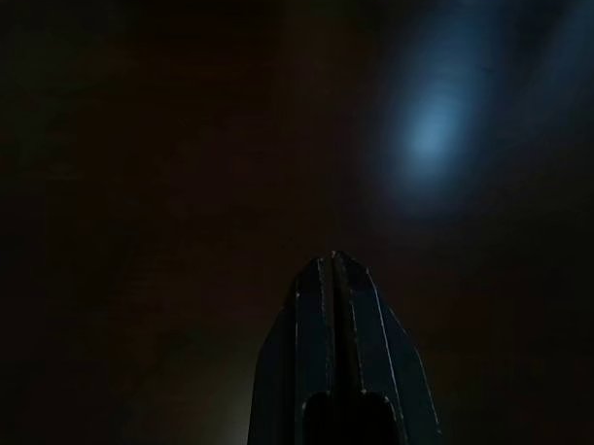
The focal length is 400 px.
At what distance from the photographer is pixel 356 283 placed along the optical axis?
0.085 m

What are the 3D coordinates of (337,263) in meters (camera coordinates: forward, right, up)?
(0.098, 0.010, -0.010)

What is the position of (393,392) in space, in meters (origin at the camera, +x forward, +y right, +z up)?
(0.064, 0.016, -0.027)

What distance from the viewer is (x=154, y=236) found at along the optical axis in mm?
189

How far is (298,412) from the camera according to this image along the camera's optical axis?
0.207 ft

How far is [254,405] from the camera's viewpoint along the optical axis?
0.071m

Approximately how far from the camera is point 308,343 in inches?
2.89

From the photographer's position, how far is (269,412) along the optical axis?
66 mm

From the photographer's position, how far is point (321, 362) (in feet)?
0.230

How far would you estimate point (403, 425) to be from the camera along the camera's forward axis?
0.200 ft

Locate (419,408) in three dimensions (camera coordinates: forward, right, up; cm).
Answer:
(6.4, 2.0, -3.0)

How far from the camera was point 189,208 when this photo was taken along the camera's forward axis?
0.201 meters

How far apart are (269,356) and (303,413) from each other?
0.049 ft
